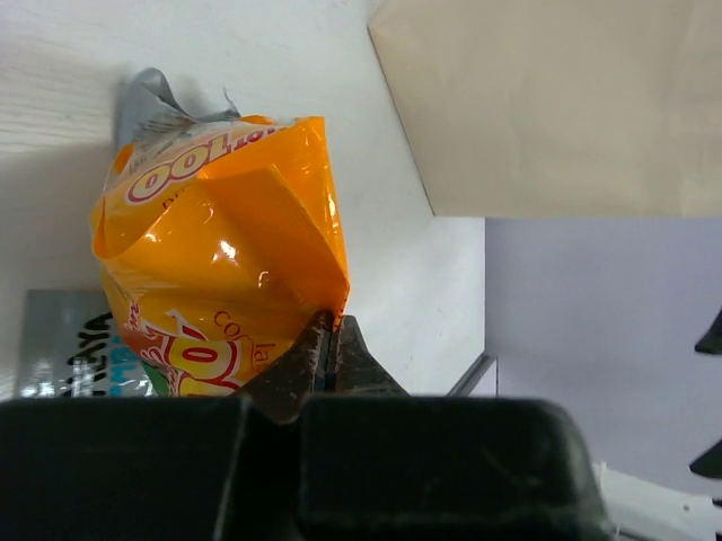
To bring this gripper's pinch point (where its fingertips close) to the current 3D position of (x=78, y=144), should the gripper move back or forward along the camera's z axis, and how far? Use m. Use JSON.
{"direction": "forward", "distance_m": 0.060}

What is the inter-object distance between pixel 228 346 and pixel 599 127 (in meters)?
0.422

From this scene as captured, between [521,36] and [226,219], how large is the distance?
375 millimetres

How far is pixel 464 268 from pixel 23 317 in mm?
624

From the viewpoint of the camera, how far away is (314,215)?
0.381 feet

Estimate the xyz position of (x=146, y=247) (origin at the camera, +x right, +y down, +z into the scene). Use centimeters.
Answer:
(-5.1, -0.7, 10.8)

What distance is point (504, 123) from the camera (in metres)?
0.448

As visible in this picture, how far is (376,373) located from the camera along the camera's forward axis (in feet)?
0.302

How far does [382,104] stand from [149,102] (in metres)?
0.293

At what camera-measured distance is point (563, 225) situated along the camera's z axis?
0.801 metres

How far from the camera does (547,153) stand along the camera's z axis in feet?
1.491

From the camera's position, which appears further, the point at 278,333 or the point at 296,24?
the point at 296,24

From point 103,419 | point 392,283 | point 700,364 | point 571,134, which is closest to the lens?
point 103,419

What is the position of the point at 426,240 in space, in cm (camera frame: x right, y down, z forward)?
(9.8, -4.5, 58.5)

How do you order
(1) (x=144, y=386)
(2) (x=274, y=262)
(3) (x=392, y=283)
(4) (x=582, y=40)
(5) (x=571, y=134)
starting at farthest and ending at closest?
(3) (x=392, y=283) → (5) (x=571, y=134) → (4) (x=582, y=40) → (1) (x=144, y=386) → (2) (x=274, y=262)

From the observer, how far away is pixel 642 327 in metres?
0.767

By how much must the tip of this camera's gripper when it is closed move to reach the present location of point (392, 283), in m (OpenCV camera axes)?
(0.050, -0.007, 0.356)

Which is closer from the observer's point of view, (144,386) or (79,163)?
(79,163)

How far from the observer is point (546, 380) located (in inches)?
34.36

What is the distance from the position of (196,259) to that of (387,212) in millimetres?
387

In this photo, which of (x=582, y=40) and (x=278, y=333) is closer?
(x=278, y=333)

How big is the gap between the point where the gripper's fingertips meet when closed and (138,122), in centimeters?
15.1

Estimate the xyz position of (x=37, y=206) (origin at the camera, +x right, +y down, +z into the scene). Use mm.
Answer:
(-141, -31, 197)

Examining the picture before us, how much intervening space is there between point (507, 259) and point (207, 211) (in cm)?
82.1

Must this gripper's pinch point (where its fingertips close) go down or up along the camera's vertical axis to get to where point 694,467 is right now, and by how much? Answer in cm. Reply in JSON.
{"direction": "down", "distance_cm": 11.7}

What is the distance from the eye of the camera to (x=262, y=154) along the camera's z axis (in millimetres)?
114

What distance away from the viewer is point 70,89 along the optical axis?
0.206 m
